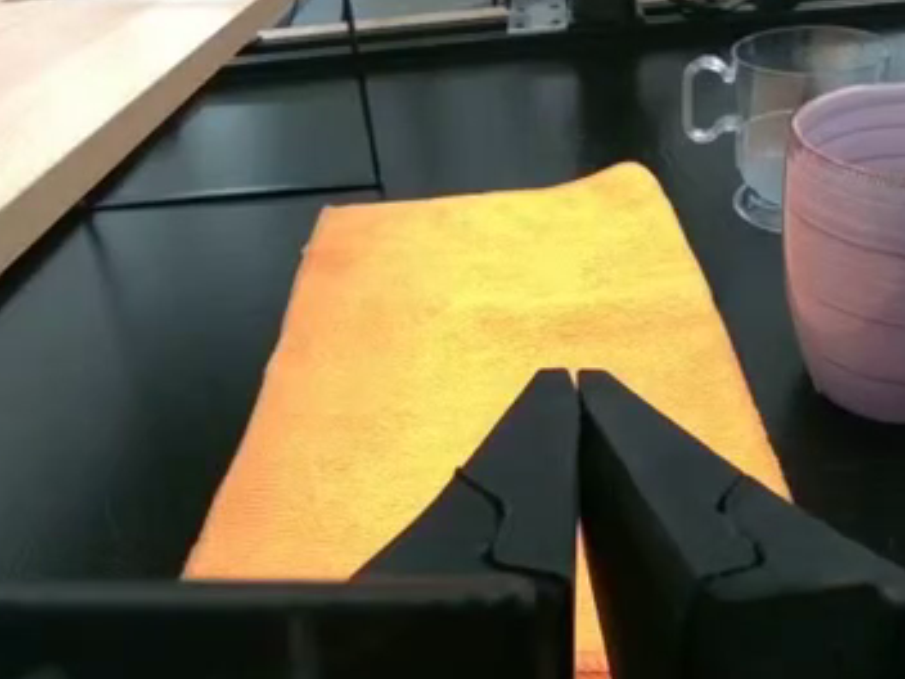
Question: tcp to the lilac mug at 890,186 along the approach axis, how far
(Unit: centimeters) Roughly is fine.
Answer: approximately 14 centimeters

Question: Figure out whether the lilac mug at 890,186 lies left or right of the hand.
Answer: right

